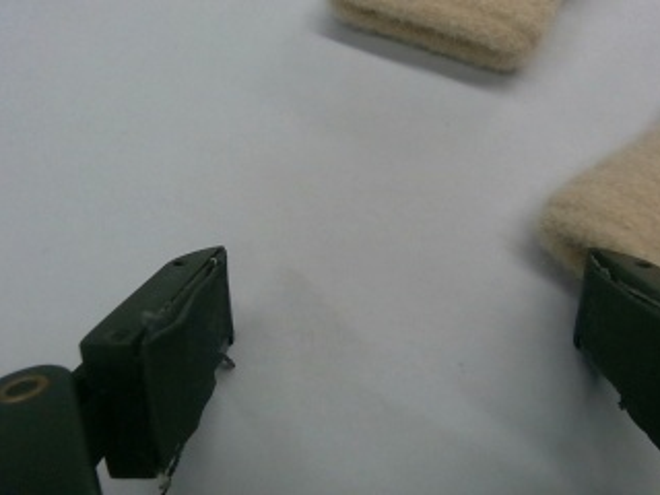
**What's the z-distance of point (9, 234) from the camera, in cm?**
Roughly 12.5 centimeters

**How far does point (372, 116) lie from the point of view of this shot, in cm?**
Roughly 13.6 centimeters

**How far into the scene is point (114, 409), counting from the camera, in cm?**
Roughly 6.4 centimeters

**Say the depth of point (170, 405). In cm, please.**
Roughly 6.8 centimeters

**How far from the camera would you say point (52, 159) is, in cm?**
Roughly 13.6 centimeters

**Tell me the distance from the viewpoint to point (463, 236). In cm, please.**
Roughly 11.4 centimeters

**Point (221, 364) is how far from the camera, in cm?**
Roughly 10.3 centimeters

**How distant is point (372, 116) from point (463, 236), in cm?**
Roughly 4.8 centimeters

